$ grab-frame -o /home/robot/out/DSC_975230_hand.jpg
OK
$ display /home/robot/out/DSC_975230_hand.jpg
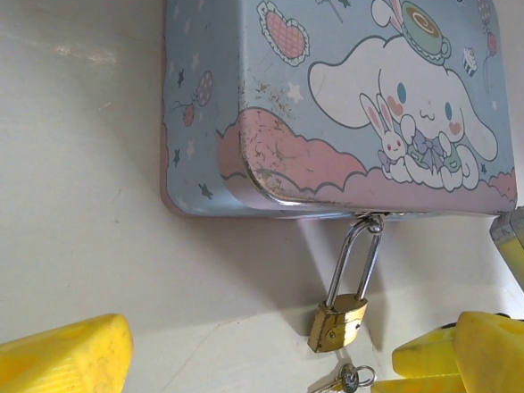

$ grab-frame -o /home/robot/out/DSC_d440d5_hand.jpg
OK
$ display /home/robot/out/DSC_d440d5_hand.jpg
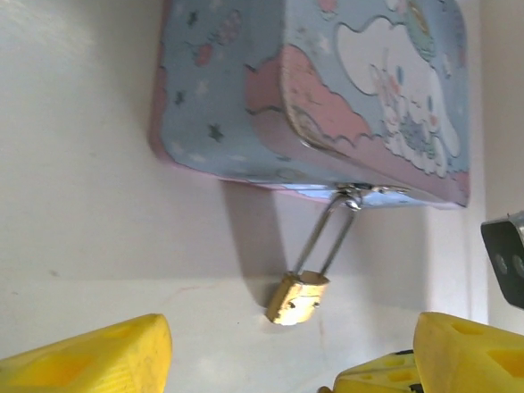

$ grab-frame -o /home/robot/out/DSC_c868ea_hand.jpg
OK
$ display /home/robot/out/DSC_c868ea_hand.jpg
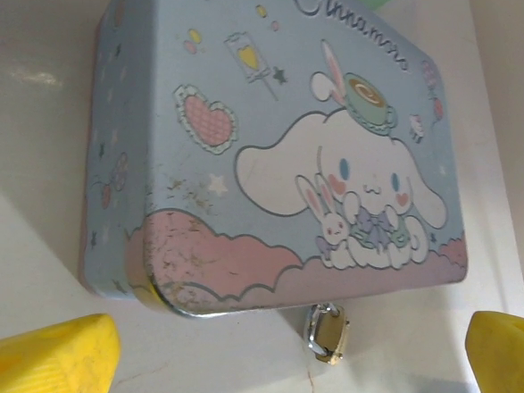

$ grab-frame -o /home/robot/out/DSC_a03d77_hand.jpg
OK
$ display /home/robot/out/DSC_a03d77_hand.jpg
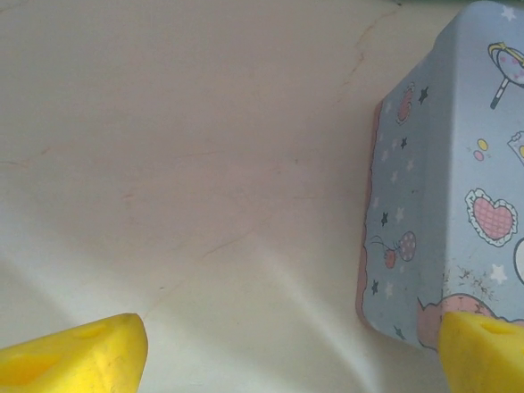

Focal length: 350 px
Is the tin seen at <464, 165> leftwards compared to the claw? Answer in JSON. {"value": false}
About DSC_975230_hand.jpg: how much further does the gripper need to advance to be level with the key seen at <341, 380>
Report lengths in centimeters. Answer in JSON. {"value_cm": 6.4}
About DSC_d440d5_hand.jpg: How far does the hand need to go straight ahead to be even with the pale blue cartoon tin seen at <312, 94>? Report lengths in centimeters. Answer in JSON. {"value_cm": 3.4}
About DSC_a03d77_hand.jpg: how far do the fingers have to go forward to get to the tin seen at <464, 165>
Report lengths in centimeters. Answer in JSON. {"value_cm": 3.7}
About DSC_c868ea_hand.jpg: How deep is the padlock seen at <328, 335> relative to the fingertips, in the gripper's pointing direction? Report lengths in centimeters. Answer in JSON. {"value_cm": 6.9}
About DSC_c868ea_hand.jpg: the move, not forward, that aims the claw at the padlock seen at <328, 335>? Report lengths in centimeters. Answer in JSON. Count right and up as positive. {"right_cm": 2.0, "up_cm": -7.5}
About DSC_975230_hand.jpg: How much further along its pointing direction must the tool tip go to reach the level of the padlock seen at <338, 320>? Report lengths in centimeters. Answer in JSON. {"value_cm": 6.5}
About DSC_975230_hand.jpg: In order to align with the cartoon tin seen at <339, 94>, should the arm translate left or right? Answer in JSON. {"value": "right"}
